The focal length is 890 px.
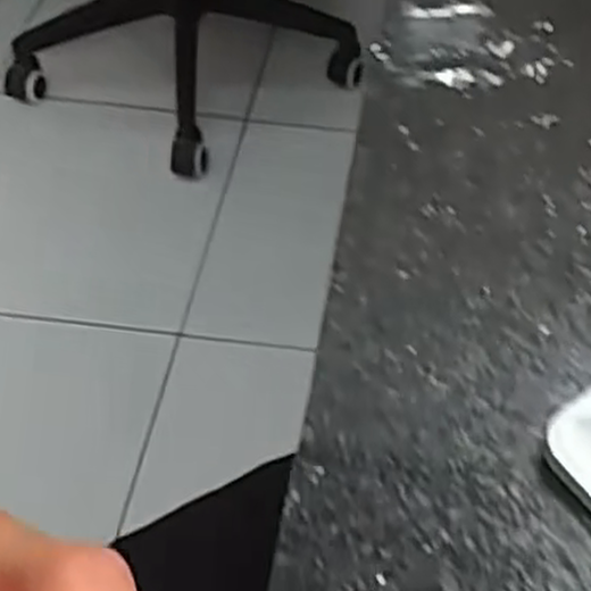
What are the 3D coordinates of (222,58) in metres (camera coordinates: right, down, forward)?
(-0.112, -0.377, 1.454)

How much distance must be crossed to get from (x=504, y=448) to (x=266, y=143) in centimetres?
123.8

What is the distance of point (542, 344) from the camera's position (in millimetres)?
228

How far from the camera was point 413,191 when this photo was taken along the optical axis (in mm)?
262

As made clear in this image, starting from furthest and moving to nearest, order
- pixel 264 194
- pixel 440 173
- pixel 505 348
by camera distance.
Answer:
pixel 264 194
pixel 440 173
pixel 505 348

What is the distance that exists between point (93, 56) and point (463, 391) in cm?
133.6

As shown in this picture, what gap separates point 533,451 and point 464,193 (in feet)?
0.273

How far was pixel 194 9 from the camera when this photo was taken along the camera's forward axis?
1.461 metres

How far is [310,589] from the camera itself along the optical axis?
0.195 metres

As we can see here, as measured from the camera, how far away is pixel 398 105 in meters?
0.287

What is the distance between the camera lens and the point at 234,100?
1454 millimetres

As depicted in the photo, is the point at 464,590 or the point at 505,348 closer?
the point at 464,590

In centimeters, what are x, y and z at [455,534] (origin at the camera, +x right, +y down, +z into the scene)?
(3.7, 5.5, 20.0)

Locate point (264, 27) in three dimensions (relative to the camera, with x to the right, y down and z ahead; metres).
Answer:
(-0.044, -0.414, 1.405)

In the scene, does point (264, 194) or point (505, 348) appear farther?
point (264, 194)

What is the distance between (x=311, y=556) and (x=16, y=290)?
1.566 meters

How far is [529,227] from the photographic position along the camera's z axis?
251 mm

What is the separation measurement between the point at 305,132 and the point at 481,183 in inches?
45.66

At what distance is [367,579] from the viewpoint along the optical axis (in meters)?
0.195

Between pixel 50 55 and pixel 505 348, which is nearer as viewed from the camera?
pixel 505 348

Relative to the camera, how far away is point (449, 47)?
0.981 ft

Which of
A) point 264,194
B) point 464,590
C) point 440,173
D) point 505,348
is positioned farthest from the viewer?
point 264,194

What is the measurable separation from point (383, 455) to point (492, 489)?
0.027 metres
